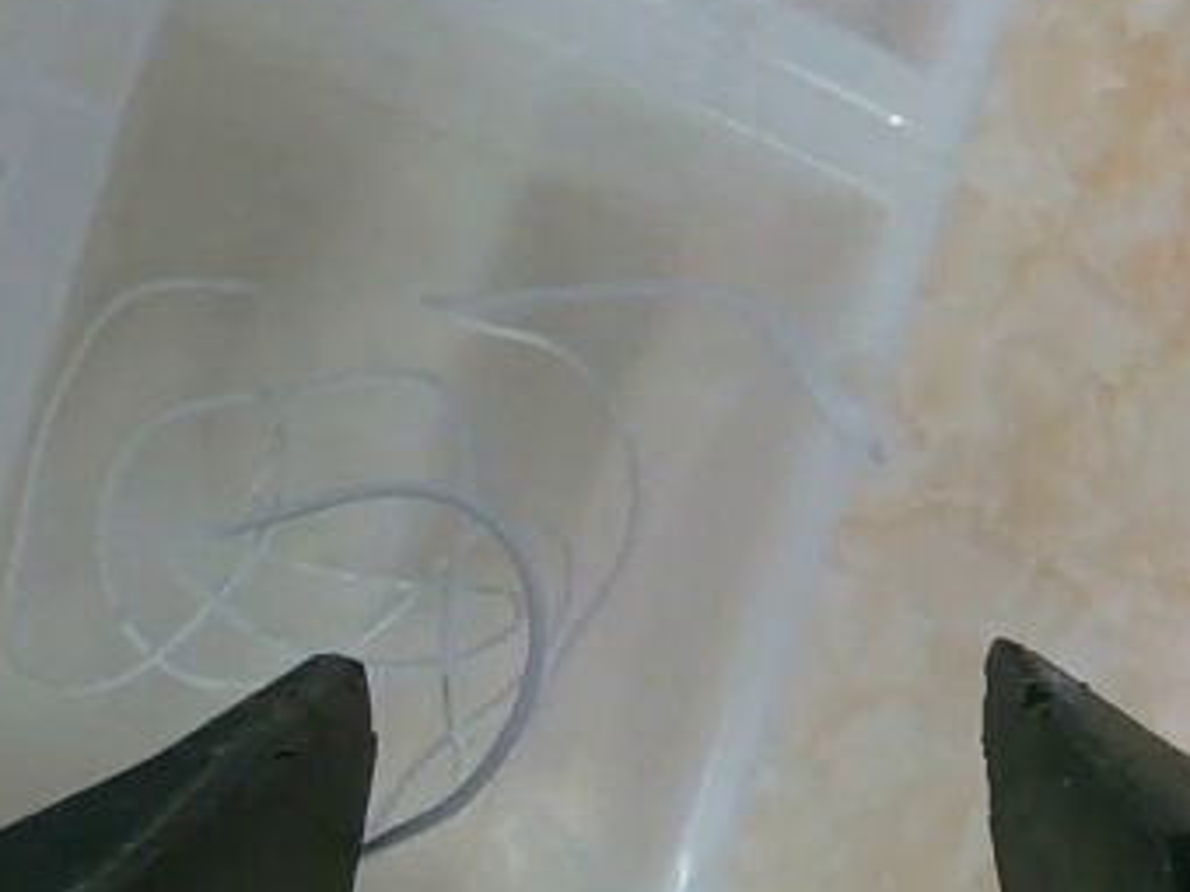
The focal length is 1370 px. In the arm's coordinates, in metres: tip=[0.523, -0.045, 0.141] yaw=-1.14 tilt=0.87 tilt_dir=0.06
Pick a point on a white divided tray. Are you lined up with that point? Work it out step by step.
White divided tray: pixel (120, 120)
Spot straight below the gripper: (429, 565)
Error right in the image ≈ -0.053 m
Error up in the image ≈ 0.064 m
Image right, in the arm's axes = (cos(yaw), sin(yaw)) = (cos(-1.14), sin(-1.14)) = (0.418, -0.909)
Image up, in the arm's axes = (-sin(yaw), cos(yaw)) = (0.909, 0.418)
Move = error right × image right + error up × image up = -0.053 × (0.418, -0.909) + 0.064 × (0.909, 0.418) = (0.036, 0.075) m
Goal = tip + move = (0.523, -0.045) + (0.036, 0.075) = (0.559, 0.030) m
Length of the move = √(0.036² + 0.075²) = 0.083 m
Lined up (within 0.02 m)? 0.083 ≥ 0.02, so no
